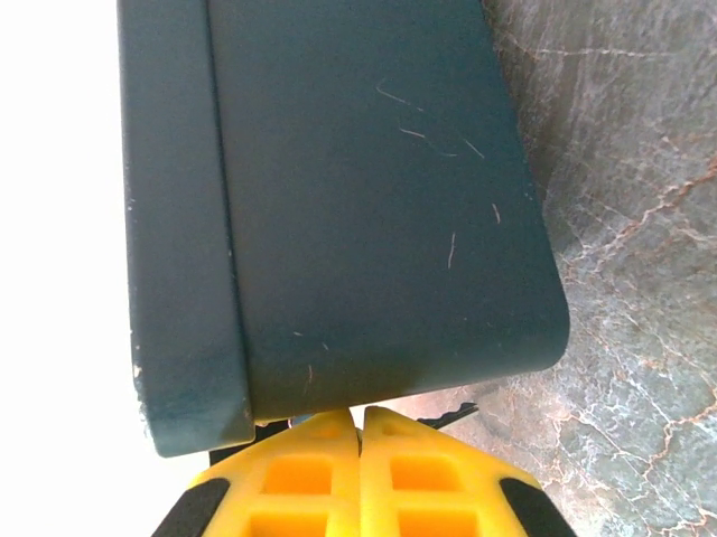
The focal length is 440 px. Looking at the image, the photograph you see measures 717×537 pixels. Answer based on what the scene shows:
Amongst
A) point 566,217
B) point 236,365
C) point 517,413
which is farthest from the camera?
point 517,413

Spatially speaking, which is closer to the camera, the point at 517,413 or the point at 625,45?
the point at 625,45

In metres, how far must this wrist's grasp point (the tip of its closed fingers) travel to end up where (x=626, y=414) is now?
0.071

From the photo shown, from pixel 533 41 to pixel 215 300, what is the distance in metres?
0.091

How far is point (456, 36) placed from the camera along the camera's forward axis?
94 millimetres

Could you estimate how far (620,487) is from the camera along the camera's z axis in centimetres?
12.5

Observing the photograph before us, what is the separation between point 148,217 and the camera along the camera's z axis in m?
0.070

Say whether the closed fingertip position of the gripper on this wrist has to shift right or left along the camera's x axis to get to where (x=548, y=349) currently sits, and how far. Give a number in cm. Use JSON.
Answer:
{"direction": "right", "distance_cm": 3.5}

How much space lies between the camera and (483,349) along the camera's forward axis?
0.257 feet

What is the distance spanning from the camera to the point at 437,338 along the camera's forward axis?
7.6 centimetres

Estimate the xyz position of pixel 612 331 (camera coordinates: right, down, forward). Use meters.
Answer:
(0.062, 0.017, 0.109)

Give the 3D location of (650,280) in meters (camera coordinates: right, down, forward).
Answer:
(0.062, 0.003, 0.094)

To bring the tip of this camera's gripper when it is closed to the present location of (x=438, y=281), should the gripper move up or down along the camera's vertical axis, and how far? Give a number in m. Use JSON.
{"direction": "up", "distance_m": 0.032}

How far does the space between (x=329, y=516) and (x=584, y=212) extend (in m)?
0.087

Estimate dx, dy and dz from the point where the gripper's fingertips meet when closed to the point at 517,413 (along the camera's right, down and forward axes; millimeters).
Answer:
(57, 20, 69)

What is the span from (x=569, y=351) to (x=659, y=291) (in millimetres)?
38

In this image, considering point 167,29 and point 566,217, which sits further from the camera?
point 566,217

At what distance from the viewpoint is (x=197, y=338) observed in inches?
2.64

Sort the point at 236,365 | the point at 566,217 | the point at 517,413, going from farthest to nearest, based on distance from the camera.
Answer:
1. the point at 517,413
2. the point at 566,217
3. the point at 236,365

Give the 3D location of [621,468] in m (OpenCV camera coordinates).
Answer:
(0.072, 0.057, 0.122)

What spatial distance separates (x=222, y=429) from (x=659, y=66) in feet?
0.324

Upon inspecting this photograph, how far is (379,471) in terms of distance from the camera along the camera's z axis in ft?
0.218

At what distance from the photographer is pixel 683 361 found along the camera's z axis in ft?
0.307

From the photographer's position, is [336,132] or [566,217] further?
[566,217]

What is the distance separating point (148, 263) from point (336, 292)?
30mm

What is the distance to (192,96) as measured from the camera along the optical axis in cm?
7.8

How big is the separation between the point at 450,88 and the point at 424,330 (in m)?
0.050
